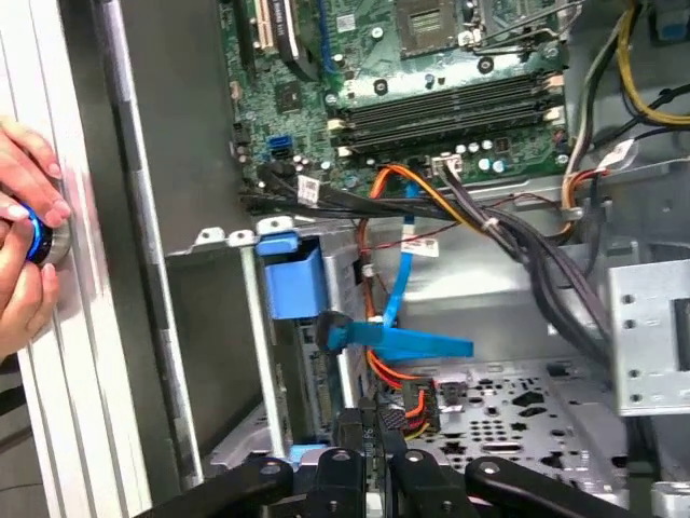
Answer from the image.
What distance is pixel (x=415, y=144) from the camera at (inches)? approximately 12.1 inches
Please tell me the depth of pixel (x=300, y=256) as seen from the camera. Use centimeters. approximately 20.9 centimeters
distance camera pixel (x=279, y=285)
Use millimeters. approximately 203 millimeters
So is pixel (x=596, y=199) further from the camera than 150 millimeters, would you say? yes
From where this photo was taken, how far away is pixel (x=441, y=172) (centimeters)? approximately 28.8 centimeters
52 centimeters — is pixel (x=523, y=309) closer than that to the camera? yes
